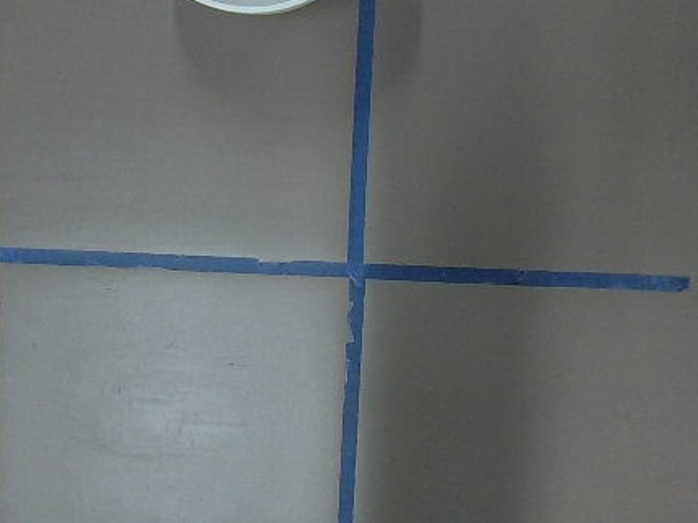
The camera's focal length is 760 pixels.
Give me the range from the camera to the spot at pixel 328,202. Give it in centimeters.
48.0
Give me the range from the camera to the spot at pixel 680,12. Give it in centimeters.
46.5
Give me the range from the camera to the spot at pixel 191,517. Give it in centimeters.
50.3
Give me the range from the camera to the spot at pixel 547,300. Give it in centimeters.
48.6
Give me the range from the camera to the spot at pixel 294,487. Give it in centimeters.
50.1
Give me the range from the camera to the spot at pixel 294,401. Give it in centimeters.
49.4
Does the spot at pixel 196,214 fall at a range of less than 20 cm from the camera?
No
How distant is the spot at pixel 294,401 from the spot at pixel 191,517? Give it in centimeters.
10.6
